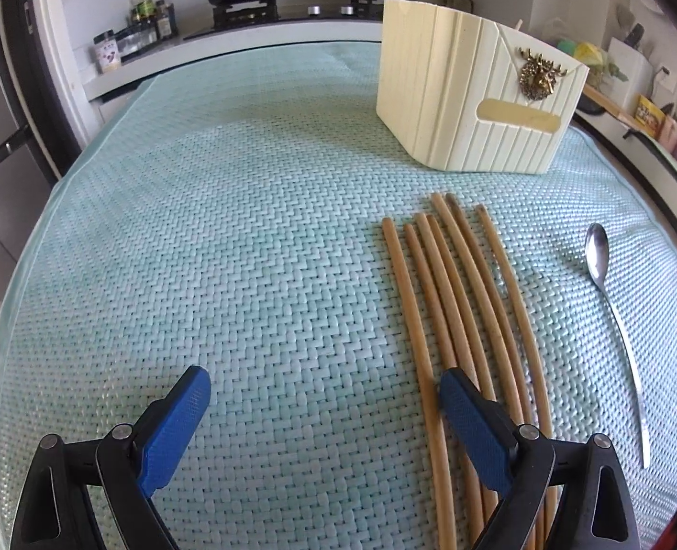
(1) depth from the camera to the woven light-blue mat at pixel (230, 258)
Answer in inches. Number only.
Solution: 6.1
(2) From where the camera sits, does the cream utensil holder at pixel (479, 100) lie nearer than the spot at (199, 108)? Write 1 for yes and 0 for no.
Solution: 1
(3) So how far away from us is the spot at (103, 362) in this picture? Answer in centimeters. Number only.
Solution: 11.3
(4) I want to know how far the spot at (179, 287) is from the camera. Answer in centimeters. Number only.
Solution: 14.2
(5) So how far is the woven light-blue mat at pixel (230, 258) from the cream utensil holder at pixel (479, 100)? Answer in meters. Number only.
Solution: 0.188
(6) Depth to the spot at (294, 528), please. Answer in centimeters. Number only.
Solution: 8.0
